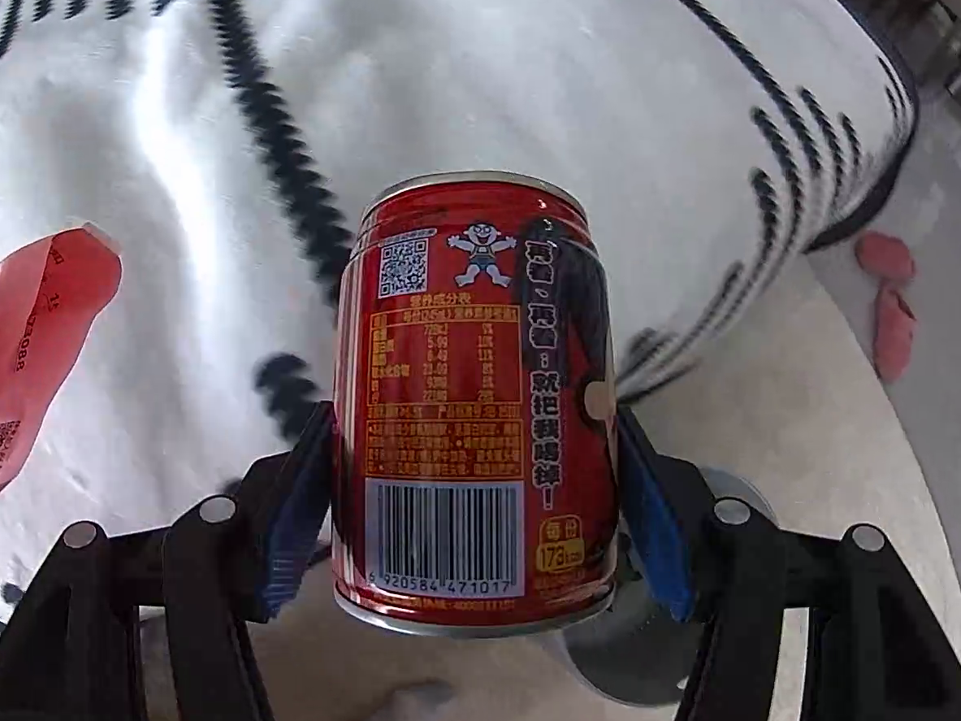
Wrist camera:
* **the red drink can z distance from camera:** 3 inches
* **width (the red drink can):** 2 inches
